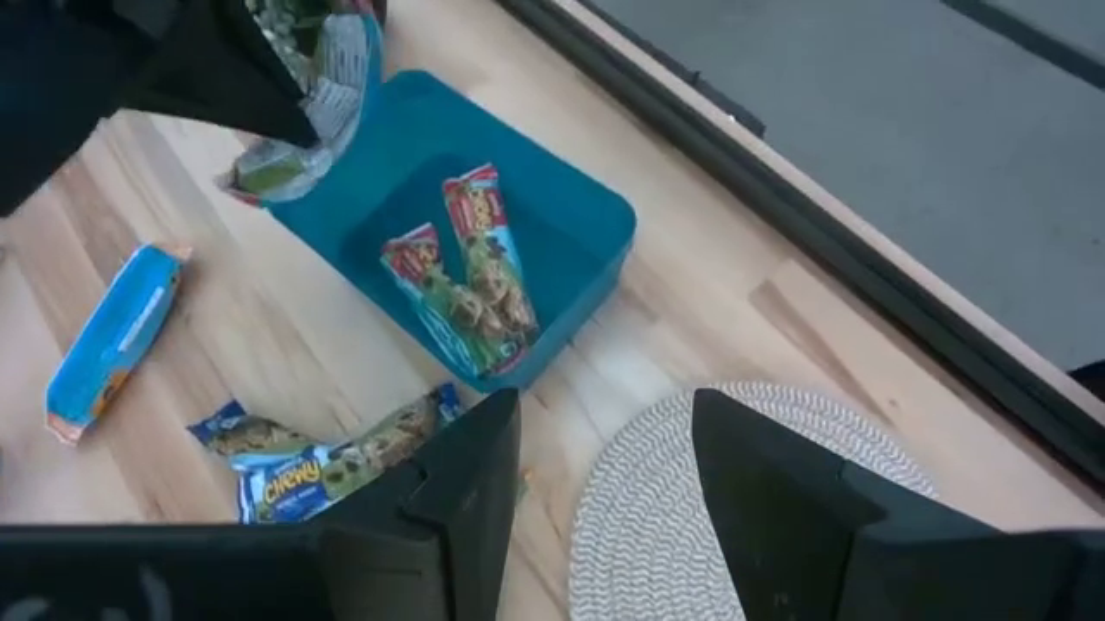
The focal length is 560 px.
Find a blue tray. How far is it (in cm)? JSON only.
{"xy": [427, 135], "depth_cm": 38.2}
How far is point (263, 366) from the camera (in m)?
0.35
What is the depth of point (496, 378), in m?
0.28
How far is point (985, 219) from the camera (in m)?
1.18
